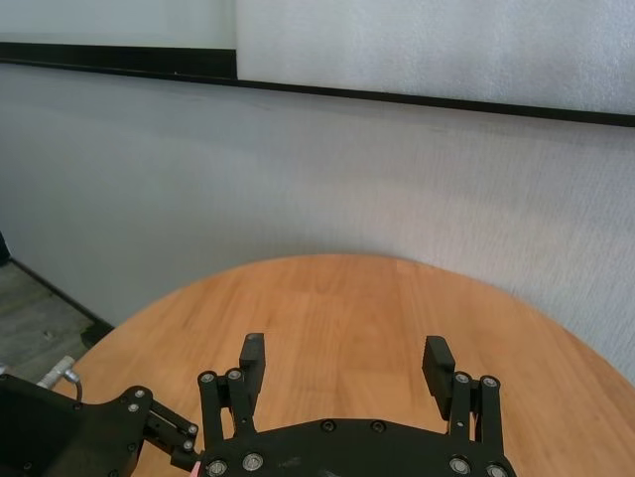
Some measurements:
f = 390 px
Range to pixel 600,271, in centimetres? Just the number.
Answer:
47.3
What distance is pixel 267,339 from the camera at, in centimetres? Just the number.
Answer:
46.2
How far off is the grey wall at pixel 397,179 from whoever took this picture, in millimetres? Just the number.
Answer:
583
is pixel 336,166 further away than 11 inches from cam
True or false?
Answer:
True
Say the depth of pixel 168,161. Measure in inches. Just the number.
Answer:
35.1
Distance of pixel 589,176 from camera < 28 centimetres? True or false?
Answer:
False
